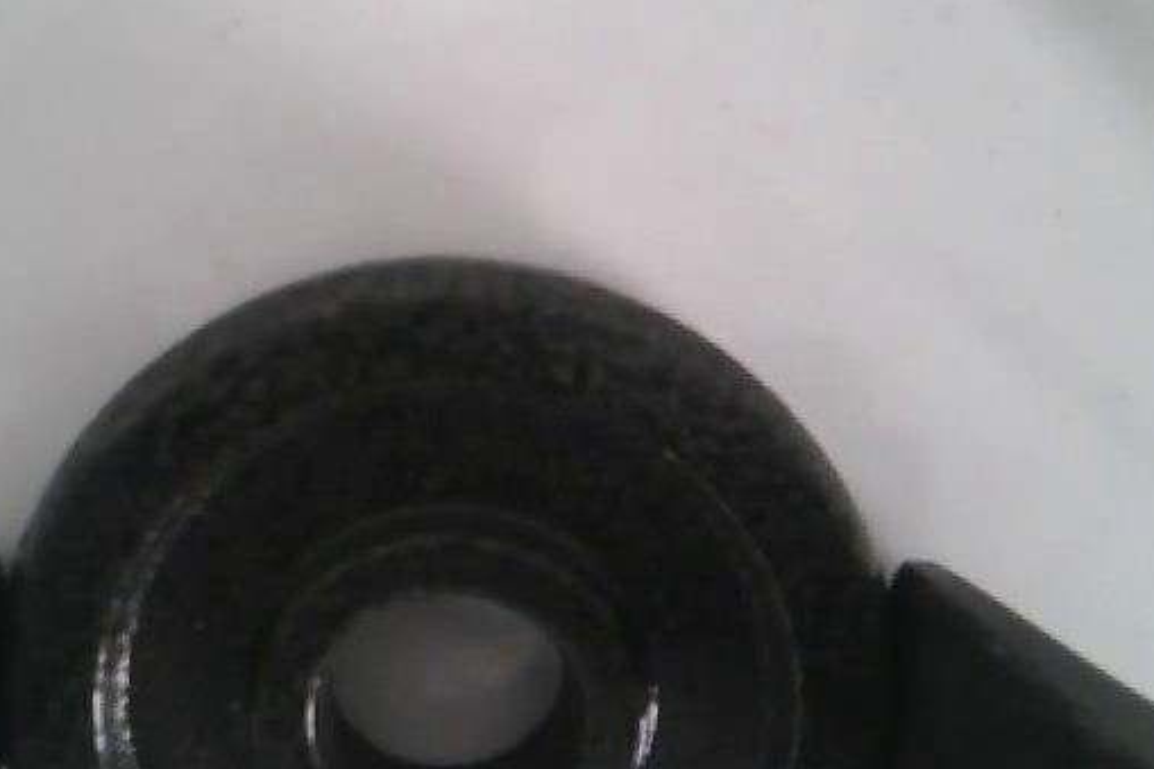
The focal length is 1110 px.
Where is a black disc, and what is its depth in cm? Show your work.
Pixel: (511, 436)
Edges: (14, 597), (883, 597)
Size in the image = 883 - 14 = 869 px
True size ≈ 6.5 cm
Distance from the camera = focal length * true size / size in the image = 1110 * 6.5 / 869 = 8.3 cm
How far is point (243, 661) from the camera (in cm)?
8.4
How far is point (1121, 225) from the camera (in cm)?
9.9
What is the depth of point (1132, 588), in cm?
10.8
